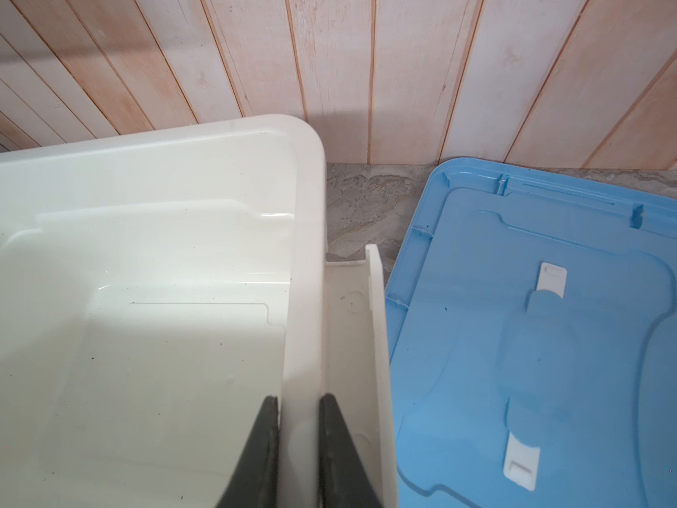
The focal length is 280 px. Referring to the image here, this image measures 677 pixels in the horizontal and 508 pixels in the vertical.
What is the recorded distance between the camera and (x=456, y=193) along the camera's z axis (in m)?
0.32

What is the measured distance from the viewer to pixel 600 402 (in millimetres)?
236

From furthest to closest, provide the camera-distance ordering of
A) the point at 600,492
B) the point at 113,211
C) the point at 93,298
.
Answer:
the point at 93,298, the point at 600,492, the point at 113,211

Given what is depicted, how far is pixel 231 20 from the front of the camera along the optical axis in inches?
9.27

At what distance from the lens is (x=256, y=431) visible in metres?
0.07

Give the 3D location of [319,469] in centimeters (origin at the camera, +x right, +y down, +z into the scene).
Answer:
(-0.6, 5.2, 7.4)

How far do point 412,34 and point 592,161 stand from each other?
224 millimetres

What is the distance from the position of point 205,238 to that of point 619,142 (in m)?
0.38

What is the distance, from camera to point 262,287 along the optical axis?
0.26 metres

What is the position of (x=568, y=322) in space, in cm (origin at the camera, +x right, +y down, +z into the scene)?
(18.1, 5.2, 26.0)

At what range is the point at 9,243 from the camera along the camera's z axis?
0.672ft

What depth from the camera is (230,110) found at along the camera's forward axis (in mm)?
313

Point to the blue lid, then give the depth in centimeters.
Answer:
[569,329], 25.8 centimeters

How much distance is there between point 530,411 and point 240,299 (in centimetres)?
24.3

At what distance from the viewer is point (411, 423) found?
23.4 cm

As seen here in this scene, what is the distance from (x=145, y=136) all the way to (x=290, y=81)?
0.17 m

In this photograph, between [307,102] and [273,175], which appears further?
[307,102]
